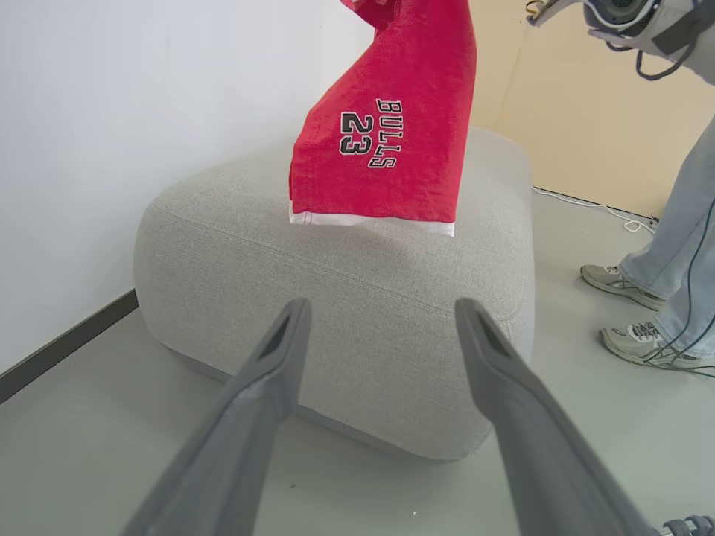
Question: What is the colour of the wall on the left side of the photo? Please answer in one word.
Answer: White

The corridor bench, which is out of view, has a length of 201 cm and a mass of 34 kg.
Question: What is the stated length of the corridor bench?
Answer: The stated length of the corridor bench is 201 cm.

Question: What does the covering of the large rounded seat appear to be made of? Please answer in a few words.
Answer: Woven fabric

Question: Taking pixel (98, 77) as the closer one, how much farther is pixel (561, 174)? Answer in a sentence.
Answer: Subtracting the depth of pixel (98, 77) from that of pixel (561, 174) gives 118cm.

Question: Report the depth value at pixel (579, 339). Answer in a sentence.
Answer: Along the camera's viewing axis, pixel (579, 339) is 89cm out.

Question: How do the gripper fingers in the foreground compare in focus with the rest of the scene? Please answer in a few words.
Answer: Blurrier than the background

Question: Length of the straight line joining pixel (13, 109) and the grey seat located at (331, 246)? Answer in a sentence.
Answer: Pixel (13, 109) and the grey seat located at (331, 246) sit about 46cm from each other.

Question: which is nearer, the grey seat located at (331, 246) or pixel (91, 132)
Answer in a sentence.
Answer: Looking at the grey seat located at (331, 246) and pixel (91, 132), what sits nearer the lens is the grey seat located at (331, 246).

